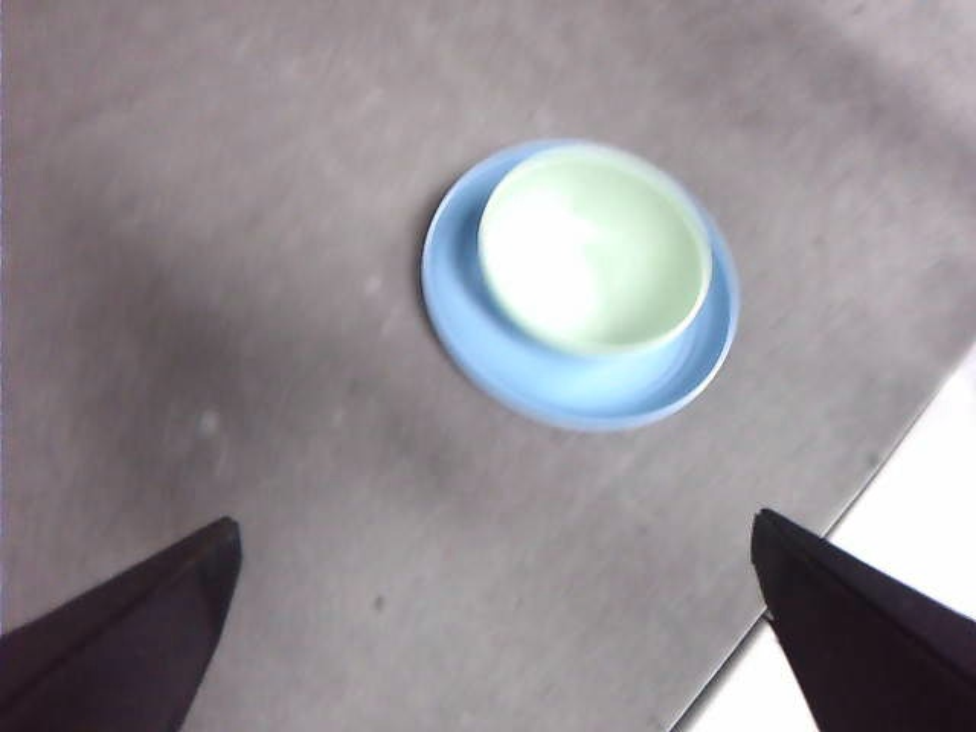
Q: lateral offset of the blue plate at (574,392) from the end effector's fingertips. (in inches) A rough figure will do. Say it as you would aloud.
right: two inches
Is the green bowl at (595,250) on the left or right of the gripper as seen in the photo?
right
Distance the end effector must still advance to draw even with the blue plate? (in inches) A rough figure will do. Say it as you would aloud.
eleven inches
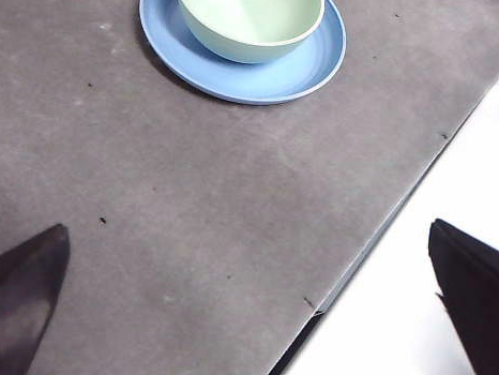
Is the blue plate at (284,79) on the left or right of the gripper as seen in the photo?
right
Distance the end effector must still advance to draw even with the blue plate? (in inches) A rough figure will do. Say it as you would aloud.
thirteen inches
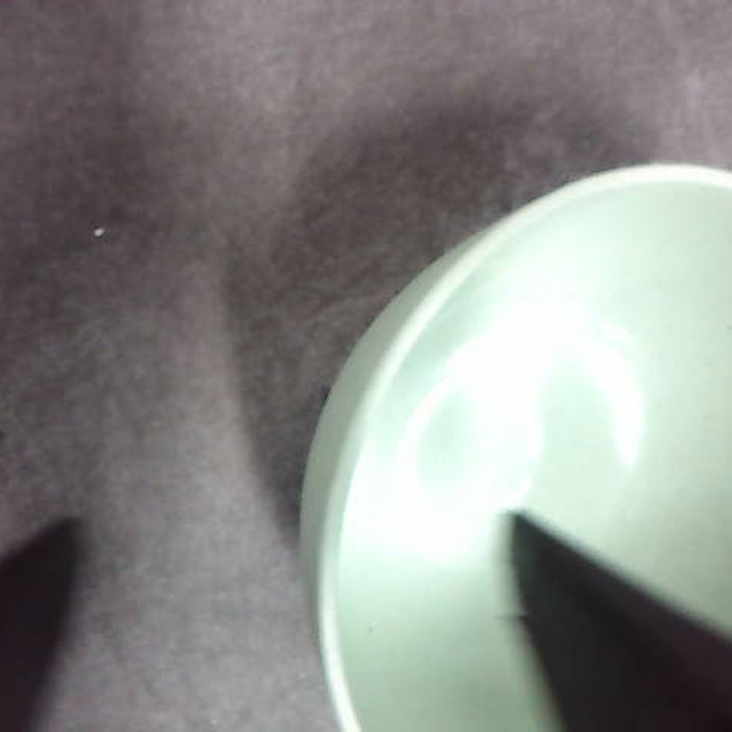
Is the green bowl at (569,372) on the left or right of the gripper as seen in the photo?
right
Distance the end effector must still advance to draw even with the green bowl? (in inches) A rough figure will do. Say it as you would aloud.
two inches
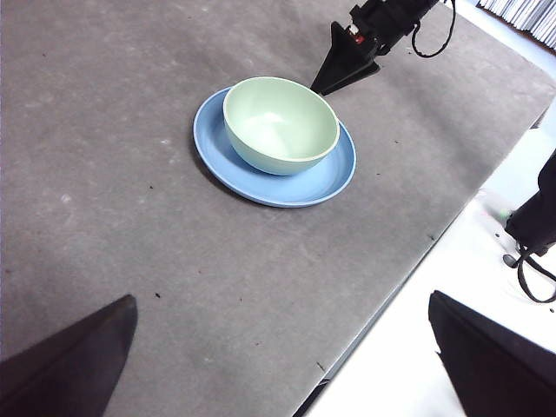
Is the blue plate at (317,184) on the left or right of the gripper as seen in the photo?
right
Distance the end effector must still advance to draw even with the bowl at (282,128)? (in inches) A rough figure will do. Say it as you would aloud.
sixteen inches
